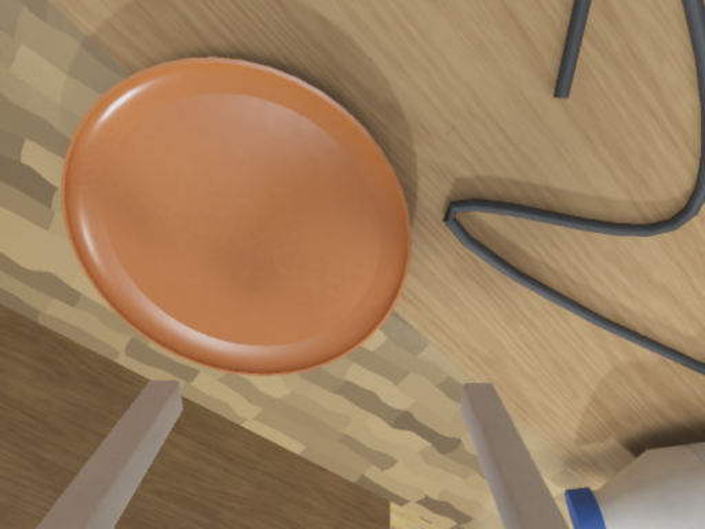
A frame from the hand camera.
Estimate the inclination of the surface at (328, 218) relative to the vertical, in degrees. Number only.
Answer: 90
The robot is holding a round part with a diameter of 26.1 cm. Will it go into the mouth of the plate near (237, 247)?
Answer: Nope
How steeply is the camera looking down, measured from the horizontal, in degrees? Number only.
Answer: 60
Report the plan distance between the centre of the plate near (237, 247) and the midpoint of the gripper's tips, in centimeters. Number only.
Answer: 5.3
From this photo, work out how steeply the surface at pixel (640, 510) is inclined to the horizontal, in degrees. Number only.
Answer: 66
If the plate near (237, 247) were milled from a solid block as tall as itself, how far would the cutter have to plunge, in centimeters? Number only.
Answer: 0.8
